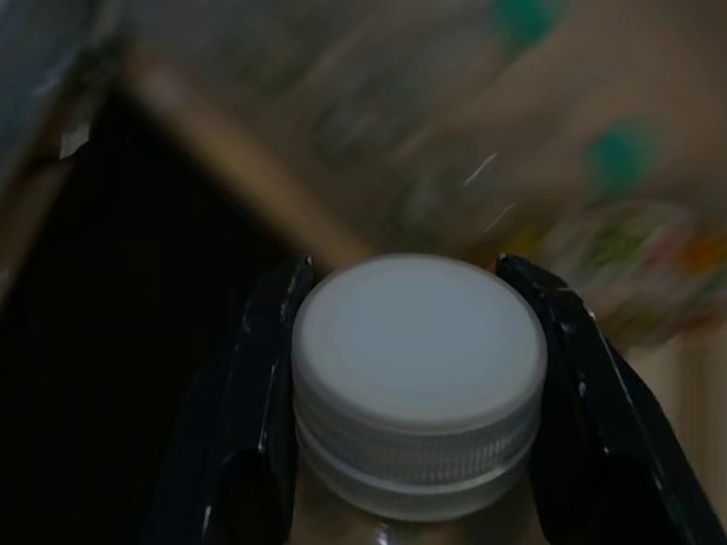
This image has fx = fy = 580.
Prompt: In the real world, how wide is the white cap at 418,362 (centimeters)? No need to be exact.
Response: about 3 cm

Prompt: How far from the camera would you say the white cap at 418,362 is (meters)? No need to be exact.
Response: about 0.07 m

